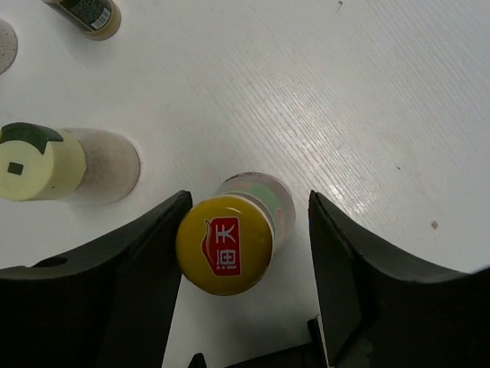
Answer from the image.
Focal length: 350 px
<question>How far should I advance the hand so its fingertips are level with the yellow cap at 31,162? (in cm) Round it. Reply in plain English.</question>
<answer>About 5 cm along the axis.</answer>
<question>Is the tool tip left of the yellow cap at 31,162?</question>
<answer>No</answer>
